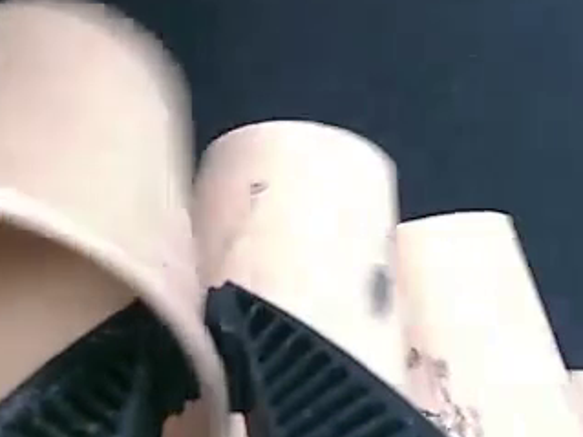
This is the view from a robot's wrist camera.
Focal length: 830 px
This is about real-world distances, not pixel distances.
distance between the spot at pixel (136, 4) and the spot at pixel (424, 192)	127 mm
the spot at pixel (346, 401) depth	108 mm
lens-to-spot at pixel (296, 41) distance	280 mm
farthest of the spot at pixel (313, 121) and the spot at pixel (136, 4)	The spot at pixel (313, 121)
